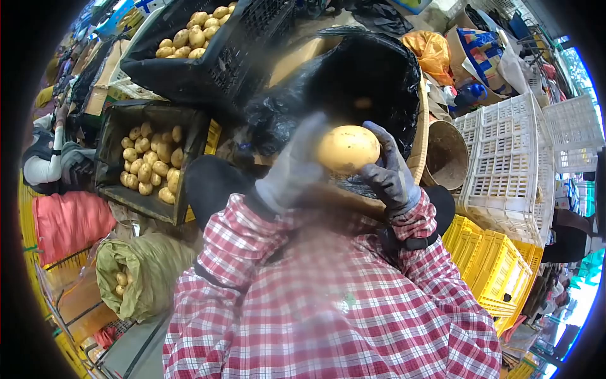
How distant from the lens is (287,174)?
264 mm

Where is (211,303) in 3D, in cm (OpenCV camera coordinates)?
(-13.7, 14.5, 20.4)

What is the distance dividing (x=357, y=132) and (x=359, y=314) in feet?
0.78

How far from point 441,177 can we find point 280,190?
73.1cm

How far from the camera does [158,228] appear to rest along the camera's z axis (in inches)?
26.44

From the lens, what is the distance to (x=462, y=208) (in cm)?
55.6

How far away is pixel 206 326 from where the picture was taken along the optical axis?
0.539ft

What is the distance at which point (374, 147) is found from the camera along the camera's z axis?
0.888ft

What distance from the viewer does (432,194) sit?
1.304 ft

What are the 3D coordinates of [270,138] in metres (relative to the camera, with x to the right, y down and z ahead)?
(-0.091, -0.120, 0.393)

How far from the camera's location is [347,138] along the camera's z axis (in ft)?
0.84

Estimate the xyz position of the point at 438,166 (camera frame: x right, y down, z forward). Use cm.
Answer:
(55.9, -13.1, 73.6)

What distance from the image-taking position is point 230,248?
25.7 cm

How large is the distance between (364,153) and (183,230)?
2.681 ft

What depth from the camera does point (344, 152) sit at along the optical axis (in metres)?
0.26

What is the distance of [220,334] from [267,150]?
353 mm

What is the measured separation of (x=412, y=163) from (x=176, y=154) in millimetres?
841

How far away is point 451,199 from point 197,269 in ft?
1.85
